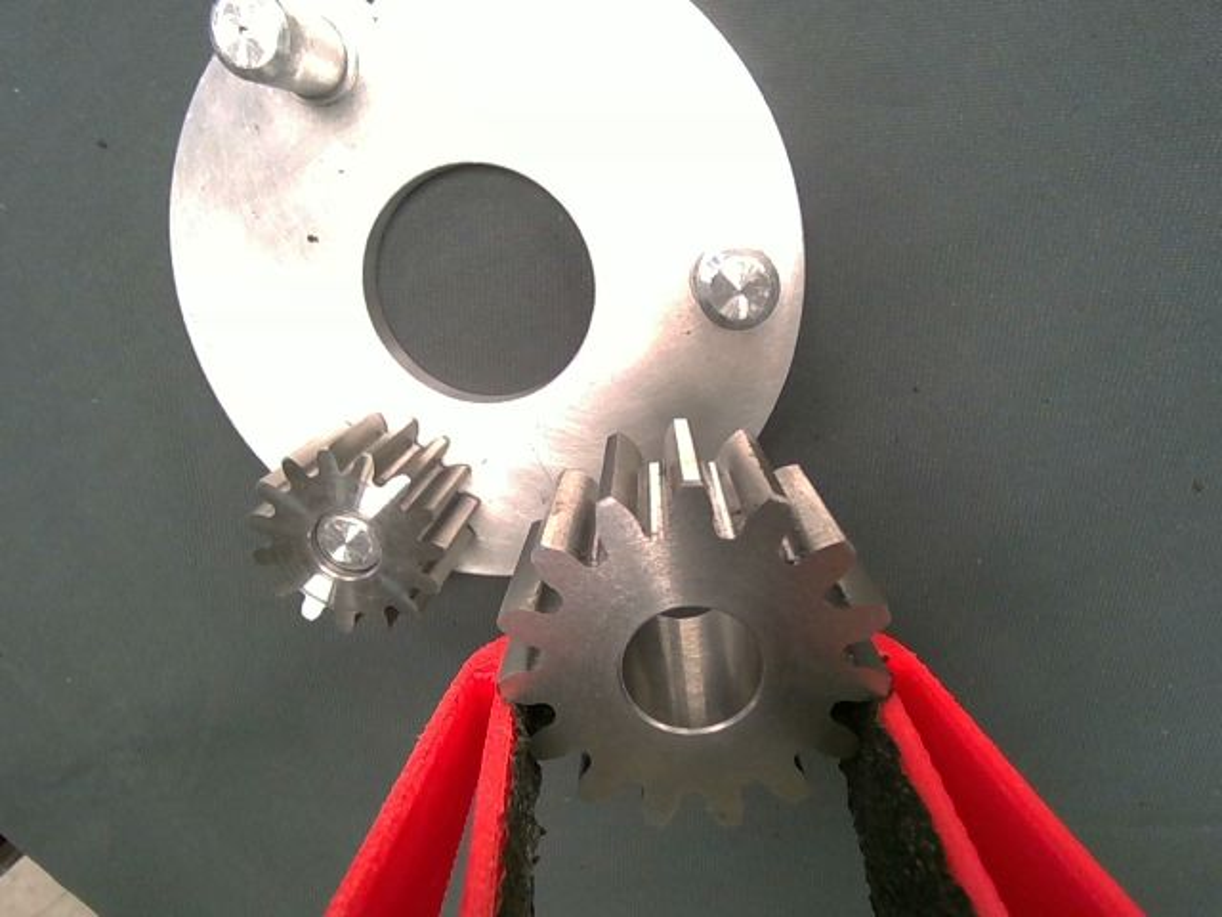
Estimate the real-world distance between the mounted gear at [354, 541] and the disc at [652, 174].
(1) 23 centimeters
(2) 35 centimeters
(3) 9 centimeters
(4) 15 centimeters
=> 3
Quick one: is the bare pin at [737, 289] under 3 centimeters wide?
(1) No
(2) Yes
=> 2
